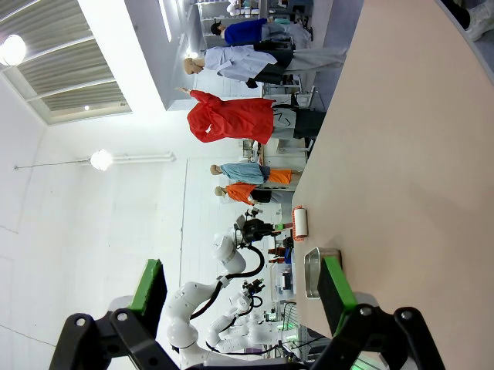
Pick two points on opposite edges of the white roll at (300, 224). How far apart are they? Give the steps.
True size ≈ 10.6 cm
Edge pixels: (300, 208), (301, 236)
Size in pixels = √((301 - 300)² + (236 - 208)²) = 28 px
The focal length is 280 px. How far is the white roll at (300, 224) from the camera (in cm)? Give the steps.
Distance from the camera = focal length × true size / size in pixels = 280 × 10.6 / 28 = 106.0 cm
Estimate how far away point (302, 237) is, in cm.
102.6
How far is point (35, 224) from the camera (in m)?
3.614
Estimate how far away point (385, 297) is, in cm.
39.0
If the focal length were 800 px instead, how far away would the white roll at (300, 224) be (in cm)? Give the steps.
Distance from the camera = focal length × true size / size in pixels = 800 × 10.6 / 28 = 302.9 cm
